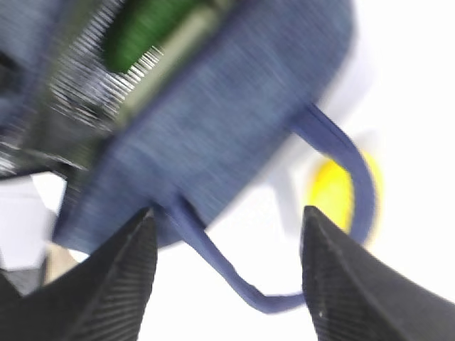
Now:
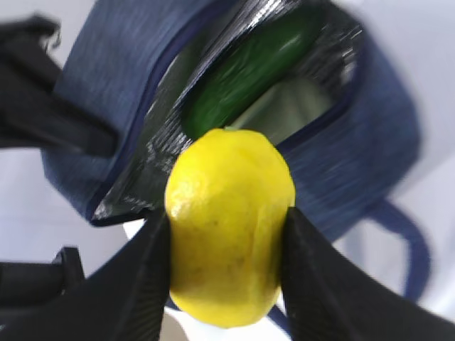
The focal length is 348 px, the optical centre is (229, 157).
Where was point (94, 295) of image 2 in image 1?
on the gripper
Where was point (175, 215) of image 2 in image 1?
moved
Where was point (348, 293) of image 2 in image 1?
on the gripper
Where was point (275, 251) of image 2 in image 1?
on the gripper
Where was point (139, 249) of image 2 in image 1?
on the gripper
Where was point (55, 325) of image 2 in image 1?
on the gripper
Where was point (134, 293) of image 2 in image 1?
on the gripper
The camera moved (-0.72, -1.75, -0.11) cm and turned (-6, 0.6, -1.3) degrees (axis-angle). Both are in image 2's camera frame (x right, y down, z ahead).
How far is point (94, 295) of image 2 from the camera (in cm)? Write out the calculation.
Same point in image 1: it moves with the camera, so can't triangulate
Depth ≈ 7.0 cm
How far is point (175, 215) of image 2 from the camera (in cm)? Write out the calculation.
Same point in image 1: it moved, so can't triangulate
Depth ≈ 11.2 cm
